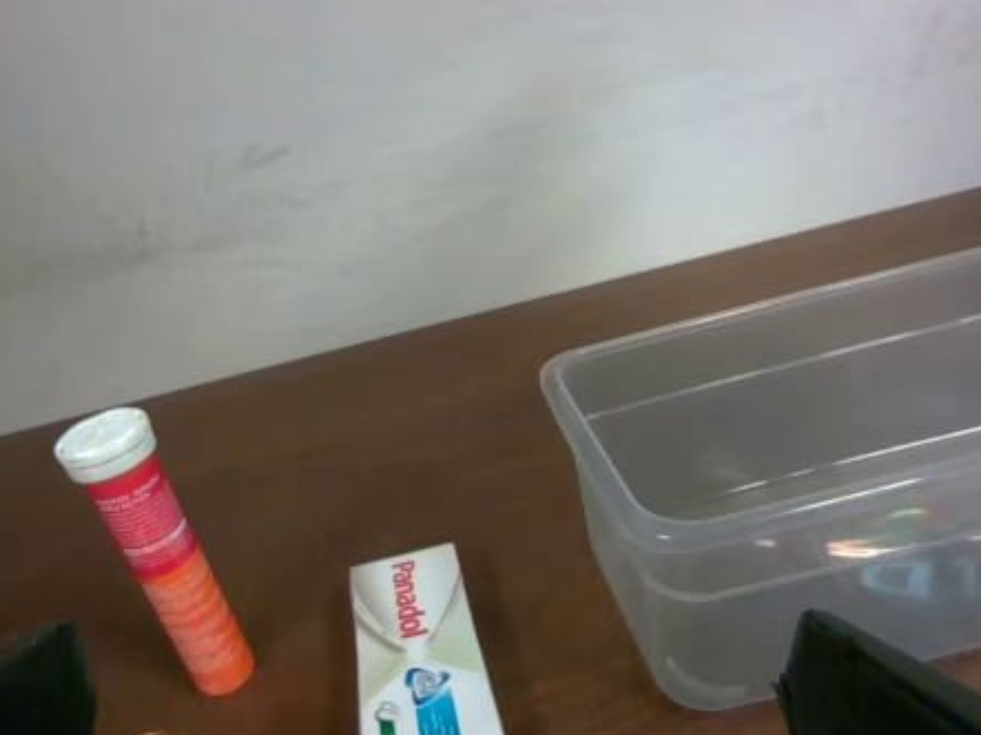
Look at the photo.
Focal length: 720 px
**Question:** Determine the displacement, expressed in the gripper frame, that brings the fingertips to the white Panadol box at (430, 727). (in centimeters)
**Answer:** Left 0.4 cm, then down 14.5 cm, then forward 10.7 cm

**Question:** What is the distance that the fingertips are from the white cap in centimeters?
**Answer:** 19.9 cm

